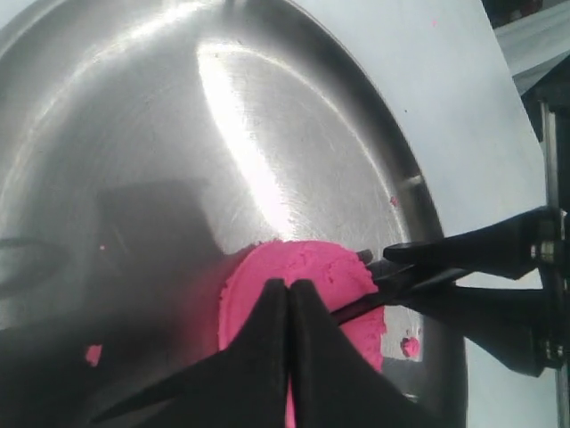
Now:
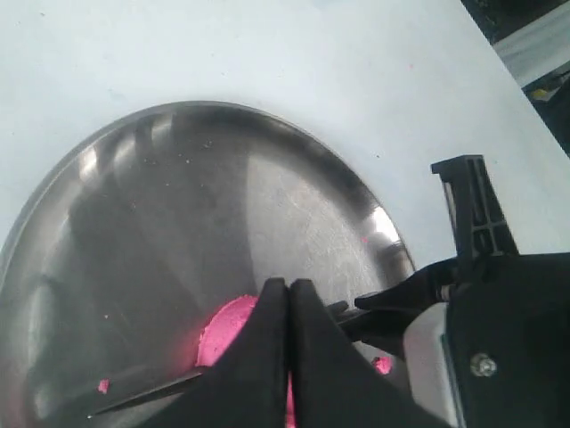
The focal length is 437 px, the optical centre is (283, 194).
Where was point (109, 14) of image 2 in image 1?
out of view
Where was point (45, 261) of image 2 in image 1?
[10, 144]
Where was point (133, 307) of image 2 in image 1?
[138, 236]
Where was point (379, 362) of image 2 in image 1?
[408, 344]
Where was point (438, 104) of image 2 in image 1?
[453, 70]
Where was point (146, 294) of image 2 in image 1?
[156, 221]
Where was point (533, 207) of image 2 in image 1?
[522, 195]
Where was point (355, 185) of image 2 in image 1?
[392, 132]
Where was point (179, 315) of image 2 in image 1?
[197, 257]
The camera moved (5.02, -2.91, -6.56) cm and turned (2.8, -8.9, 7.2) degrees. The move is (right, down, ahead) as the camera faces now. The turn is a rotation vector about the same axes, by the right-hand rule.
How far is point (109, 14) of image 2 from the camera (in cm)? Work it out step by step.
Same point in image 1: out of view, so can't triangulate
Depth by eye ≈ 27.2 cm
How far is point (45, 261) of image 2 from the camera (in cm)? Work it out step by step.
Same point in image 1: (10, 144)
Lens distortion: small
With the camera's turn undone = (10, 144) rotated by (-2.8, 8.9, -7.2) degrees = (95, 196)
Parallax in y = 196 − 261 = -65 px
Pixels from centre = 196 − 194 = 2 px
Depth = (focal length × move down − pixels from centre × move ahead) / parallax = (437 × (-2.91) − 2 × (-6.56)) / (-65) = (-1271.67 − (-13.12)) / (-65) = -1258.55 / (-65) = 19.4 cm
